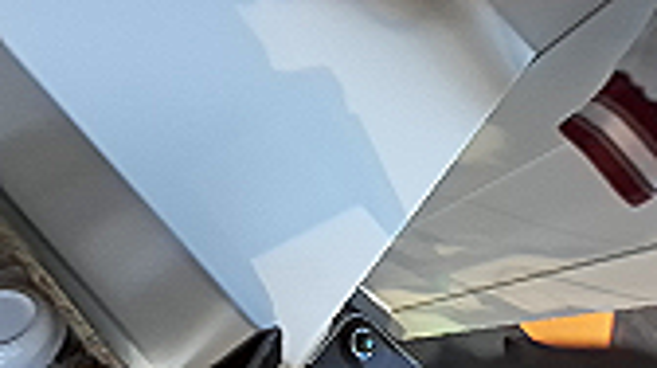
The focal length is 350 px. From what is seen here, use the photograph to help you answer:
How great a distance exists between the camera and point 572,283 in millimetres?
537

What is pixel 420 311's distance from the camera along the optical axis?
2.646 ft

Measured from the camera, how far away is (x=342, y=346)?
70.5 centimetres

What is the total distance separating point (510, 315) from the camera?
659mm

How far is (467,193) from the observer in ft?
1.731

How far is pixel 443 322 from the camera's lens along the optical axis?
79.3 centimetres

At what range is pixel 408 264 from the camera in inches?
28.11

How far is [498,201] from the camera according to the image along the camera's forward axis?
508mm

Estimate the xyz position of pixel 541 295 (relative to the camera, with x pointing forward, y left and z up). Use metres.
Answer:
(0.585, -0.365, -0.171)

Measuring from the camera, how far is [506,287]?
0.617 meters
